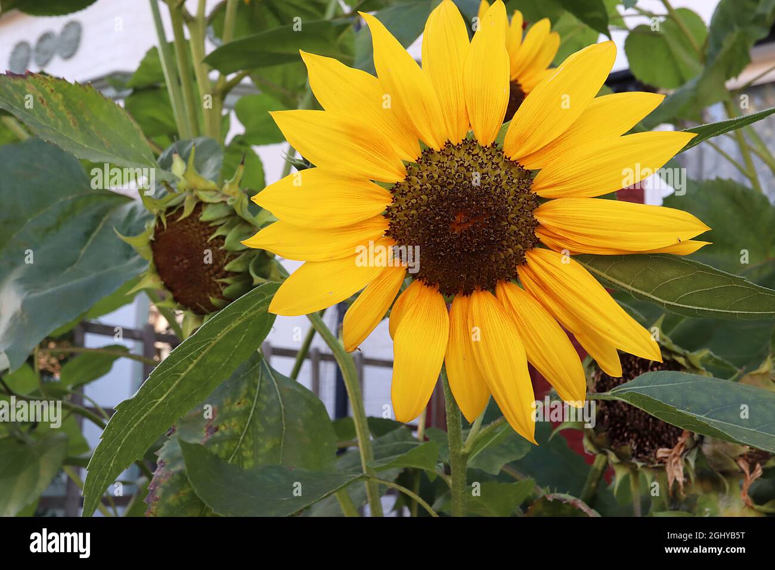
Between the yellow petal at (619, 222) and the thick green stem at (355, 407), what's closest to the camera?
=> The yellow petal.
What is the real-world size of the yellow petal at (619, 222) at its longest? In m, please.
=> 0.056 meters.
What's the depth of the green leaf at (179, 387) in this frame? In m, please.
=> 0.398 meters.
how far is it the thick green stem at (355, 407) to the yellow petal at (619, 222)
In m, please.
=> 0.180 meters.
